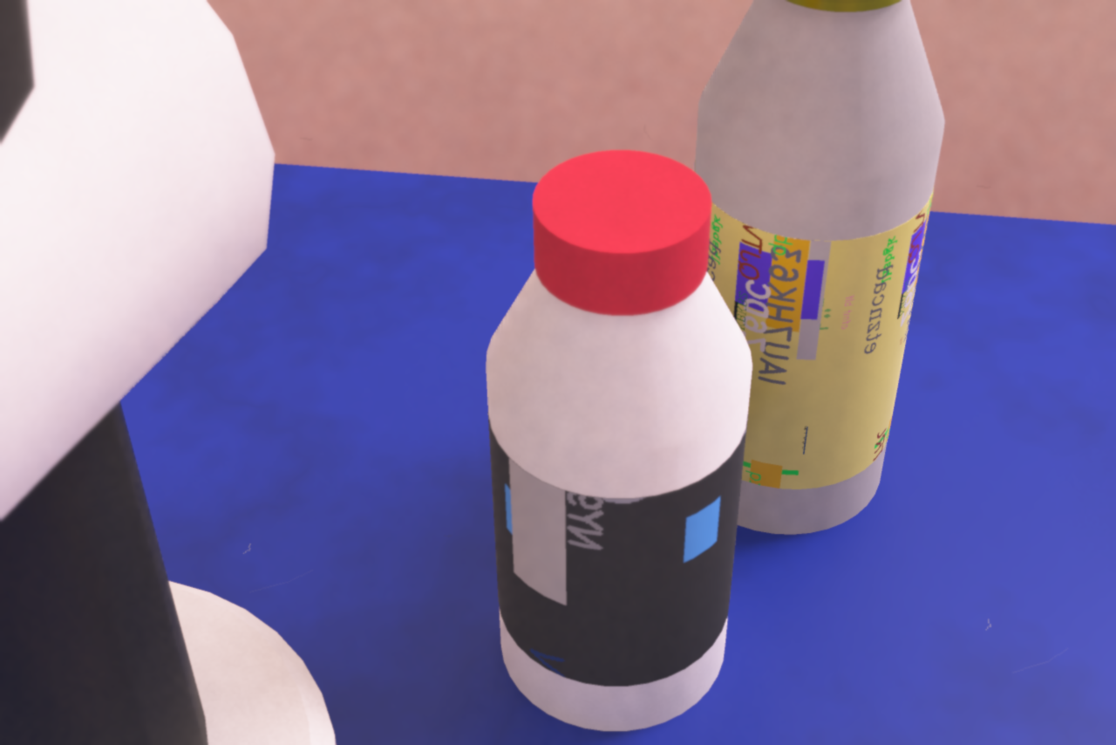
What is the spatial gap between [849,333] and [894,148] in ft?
0.141

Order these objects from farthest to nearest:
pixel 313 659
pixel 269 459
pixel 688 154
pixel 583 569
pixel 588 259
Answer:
pixel 688 154 > pixel 269 459 > pixel 313 659 > pixel 583 569 > pixel 588 259

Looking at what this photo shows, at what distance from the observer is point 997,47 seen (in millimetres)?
621

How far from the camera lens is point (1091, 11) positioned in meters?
0.605

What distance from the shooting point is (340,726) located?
317 millimetres

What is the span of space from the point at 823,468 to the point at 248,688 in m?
0.136

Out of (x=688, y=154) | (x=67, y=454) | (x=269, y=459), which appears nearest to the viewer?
(x=67, y=454)

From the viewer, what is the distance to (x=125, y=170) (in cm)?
18.2

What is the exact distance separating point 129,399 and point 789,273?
7.10 inches

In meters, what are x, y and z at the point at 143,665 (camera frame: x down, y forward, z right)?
(0.044, 0.231, -0.062)

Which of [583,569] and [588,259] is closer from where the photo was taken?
[588,259]

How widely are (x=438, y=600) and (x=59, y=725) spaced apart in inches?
5.19

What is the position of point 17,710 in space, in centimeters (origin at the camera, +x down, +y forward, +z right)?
(4.7, 21.1, -7.4)

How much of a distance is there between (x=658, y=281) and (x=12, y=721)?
0.387ft

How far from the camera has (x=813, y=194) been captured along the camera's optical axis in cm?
29.3

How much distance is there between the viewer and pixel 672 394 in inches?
10.28

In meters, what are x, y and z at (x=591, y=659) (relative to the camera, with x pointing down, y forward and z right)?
(0.056, 0.300, 0.007)

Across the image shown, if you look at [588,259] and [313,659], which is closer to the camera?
[588,259]

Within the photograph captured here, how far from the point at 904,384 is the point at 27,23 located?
27.1cm

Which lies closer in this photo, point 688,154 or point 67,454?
point 67,454

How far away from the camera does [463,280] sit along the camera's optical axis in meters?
0.429

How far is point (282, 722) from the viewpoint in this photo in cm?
27.6

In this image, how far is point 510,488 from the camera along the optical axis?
0.928 feet
